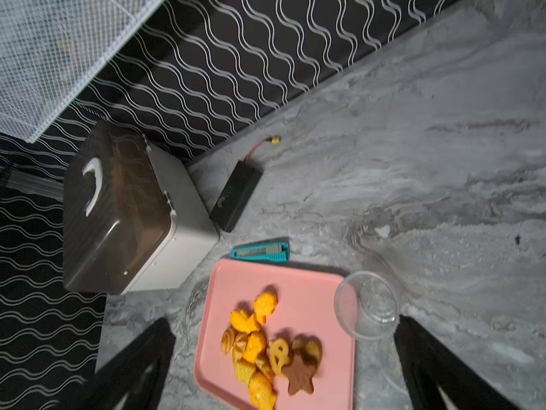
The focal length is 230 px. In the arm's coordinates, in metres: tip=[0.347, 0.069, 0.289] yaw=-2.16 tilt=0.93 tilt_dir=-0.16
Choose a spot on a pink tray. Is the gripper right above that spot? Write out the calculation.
Pink tray: at (304, 314)
Where the gripper would land: (384, 304)
Gap right in the image ≈ -0.126 m
Gap up in the image ≈ -0.018 m
Image right, in the arm's axes = (cos(yaw), sin(yaw)) = (cos(-2.16), sin(-2.16)) = (-0.556, -0.831)
Image up, in the arm's axes = (-sin(yaw), cos(yaw)) = (0.831, -0.556)
Move = gap right × image right + gap up × image up = -0.126 × (-0.556, -0.831) + (-0.018) × (0.831, -0.556) = (0.055, 0.115) m
New position = tip + move = (0.347, 0.069) + (0.055, 0.115) = (0.402, 0.184) m
Length of the move = √(0.055² + 0.115²) = 0.127 m
Lined up (within 0.02 m)? 0.127 ≥ 0.02, so no
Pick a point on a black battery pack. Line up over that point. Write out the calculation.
Black battery pack: at (245, 177)
Where the gripper would land: (384, 304)
Gap right in the image ≈ -0.252 m
Gap up in the image ≈ 0.232 m
Image right, in the arm's axes = (cos(yaw), sin(yaw)) = (cos(-2.16), sin(-2.16)) = (-0.556, -0.831)
Image up, in the arm's axes = (-sin(yaw), cos(yaw)) = (0.831, -0.556)
Move = gap right × image right + gap up × image up = -0.252 × (-0.556, -0.831) + 0.232 × (0.831, -0.556) = (0.333, 0.080) m
New position = tip + move = (0.347, 0.069) + (0.333, 0.080) = (0.680, 0.149) m
Length of the move = √(0.333² + 0.080²) = 0.342 m
Lined up before moving (within 0.02 m)? 0.342 ≥ 0.02, so no
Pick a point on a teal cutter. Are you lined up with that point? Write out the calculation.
Teal cutter: at (272, 251)
Where the gripper would land: (384, 304)
Gap right in the image ≈ -0.185 m
Gap up in the image ≈ 0.080 m
Image right, in the arm's axes = (cos(yaw), sin(yaw)) = (cos(-2.16), sin(-2.16)) = (-0.556, -0.831)
Image up, in the arm's axes = (-sin(yaw), cos(yaw)) = (0.831, -0.556)
Move = gap right × image right + gap up × image up = -0.185 × (-0.556, -0.831) + 0.080 × (0.831, -0.556) = (0.169, 0.109) m
New position = tip + move = (0.347, 0.069) + (0.169, 0.109) = (0.516, 0.178) m
Length of the move = √(0.169² + 0.109²) = 0.201 m
Lined up (within 0.02 m)? 0.201 ≥ 0.02, so no
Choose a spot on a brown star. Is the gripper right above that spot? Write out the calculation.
Brown star: at (299, 371)
Where the gripper would land: (384, 304)
Gap right in the image ≈ -0.121 m
Gap up in the image ≈ -0.086 m
Image right, in the arm's axes = (cos(yaw), sin(yaw)) = (cos(-2.16), sin(-2.16)) = (-0.556, -0.831)
Image up, in the arm's axes = (-sin(yaw), cos(yaw)) = (0.831, -0.556)
Move = gap right × image right + gap up × image up = -0.121 × (-0.556, -0.831) + (-0.086) × (0.831, -0.556) = (-0.004, 0.148) m
New position = tip + move = (0.347, 0.069) + (-0.004, 0.148) = (0.343, 0.217) m
Length of the move = √((-0.004)² + 0.148²) = 0.148 m
Lined up (within 0.02 m)? 0.148 ≥ 0.02, so no
